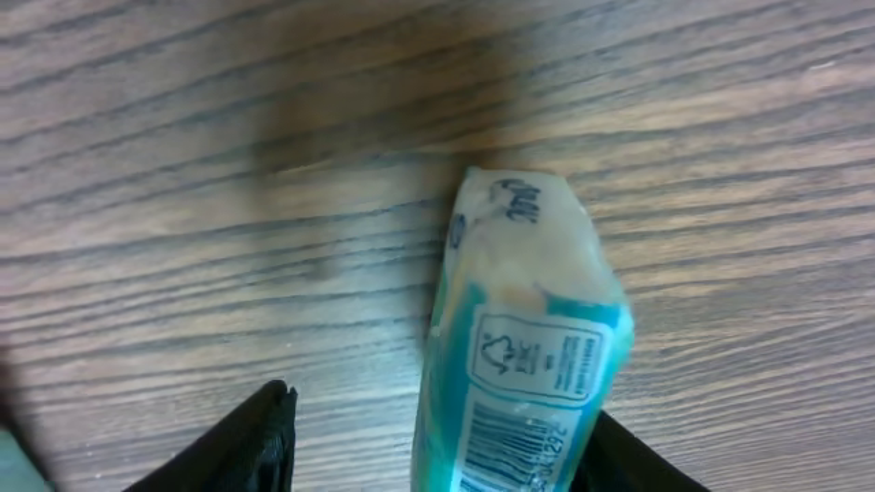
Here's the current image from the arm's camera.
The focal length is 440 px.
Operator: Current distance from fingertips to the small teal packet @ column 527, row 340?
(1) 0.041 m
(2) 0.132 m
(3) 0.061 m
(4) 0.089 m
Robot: (1)
